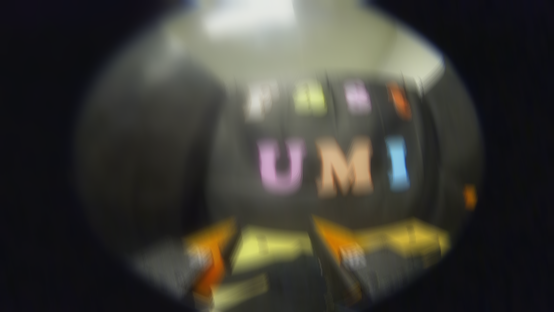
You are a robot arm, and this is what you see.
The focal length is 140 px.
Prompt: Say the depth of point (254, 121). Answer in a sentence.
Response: It's 95.3 cm away.

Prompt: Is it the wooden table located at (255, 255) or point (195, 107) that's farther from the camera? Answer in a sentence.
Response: It would be point (195, 107).

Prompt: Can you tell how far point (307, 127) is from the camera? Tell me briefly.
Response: About 82.9 cm from the camera.

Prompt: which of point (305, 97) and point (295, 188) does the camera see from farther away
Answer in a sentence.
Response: The more distant is point (305, 97).

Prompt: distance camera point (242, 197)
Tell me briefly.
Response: Roughly 79.2 cm.

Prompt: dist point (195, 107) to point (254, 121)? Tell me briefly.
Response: roughly 45.0 cm

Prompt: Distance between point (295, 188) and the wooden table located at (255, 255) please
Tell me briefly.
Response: Close to 45.1 cm.

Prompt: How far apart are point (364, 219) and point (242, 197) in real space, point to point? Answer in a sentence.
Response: I get 76.1 cm.

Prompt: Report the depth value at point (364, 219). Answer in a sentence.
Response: It's roughly 60.5 cm from the lens.

